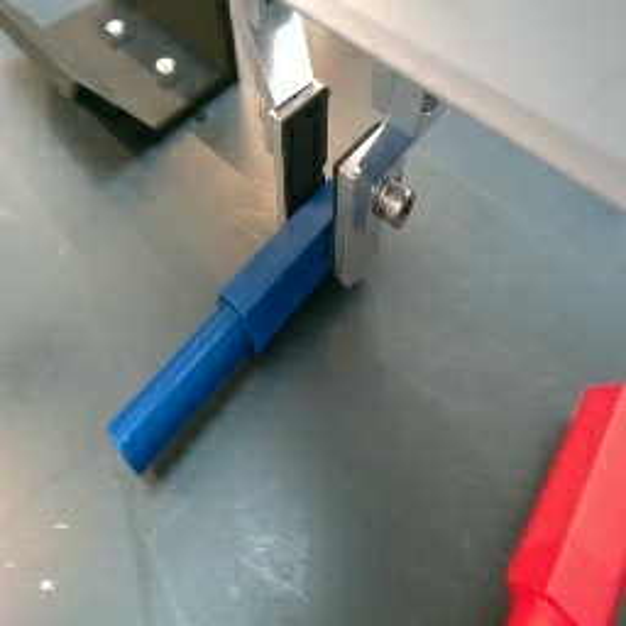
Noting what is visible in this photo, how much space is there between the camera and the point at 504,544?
110 millimetres

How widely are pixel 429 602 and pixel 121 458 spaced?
0.326 feet

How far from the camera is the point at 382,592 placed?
10.5 centimetres

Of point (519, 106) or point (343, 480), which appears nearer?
point (519, 106)

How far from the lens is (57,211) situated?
17.4cm

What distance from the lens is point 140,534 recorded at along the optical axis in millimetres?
114

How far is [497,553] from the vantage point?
0.109 meters

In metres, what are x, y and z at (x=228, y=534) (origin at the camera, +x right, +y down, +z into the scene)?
(-0.023, 0.049, 0.113)

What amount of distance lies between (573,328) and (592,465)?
0.176 feet

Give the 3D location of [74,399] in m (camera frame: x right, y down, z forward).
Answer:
(-0.081, 0.023, 0.133)

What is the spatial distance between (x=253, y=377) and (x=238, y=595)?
51mm

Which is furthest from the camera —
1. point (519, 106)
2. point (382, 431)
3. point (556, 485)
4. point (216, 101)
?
point (216, 101)

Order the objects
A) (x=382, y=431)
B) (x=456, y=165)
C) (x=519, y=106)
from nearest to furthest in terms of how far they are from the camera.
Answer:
1. (x=519, y=106)
2. (x=382, y=431)
3. (x=456, y=165)

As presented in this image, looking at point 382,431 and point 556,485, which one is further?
point 382,431

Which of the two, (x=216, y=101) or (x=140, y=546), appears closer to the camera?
(x=140, y=546)

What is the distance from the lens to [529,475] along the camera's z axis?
0.118 meters

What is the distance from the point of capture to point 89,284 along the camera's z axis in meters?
0.155

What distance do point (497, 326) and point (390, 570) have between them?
0.078 m

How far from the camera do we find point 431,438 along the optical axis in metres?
0.124

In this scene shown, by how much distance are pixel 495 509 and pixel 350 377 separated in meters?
0.054

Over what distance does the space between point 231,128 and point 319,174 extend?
0.067 m

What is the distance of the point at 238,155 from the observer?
189 mm

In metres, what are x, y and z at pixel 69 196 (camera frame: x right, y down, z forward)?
(-0.112, -0.041, 0.179)
